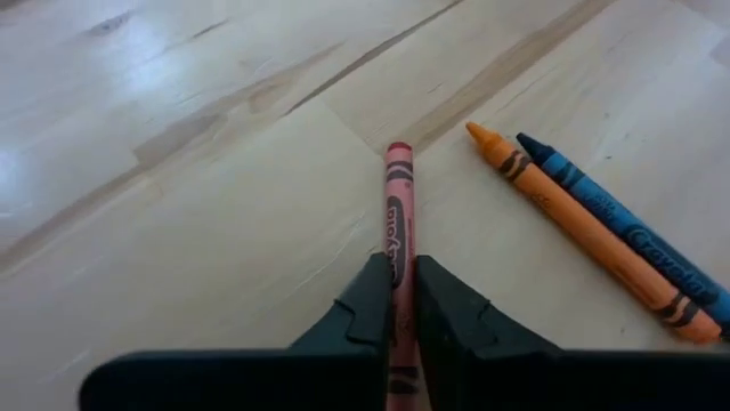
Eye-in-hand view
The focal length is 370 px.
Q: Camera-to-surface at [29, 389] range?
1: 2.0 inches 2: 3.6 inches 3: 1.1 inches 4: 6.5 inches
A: 2
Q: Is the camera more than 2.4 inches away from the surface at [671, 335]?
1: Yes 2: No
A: 1
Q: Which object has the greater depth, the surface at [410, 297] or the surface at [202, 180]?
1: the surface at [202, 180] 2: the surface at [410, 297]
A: 1
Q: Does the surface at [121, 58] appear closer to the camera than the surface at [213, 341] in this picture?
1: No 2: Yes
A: 1
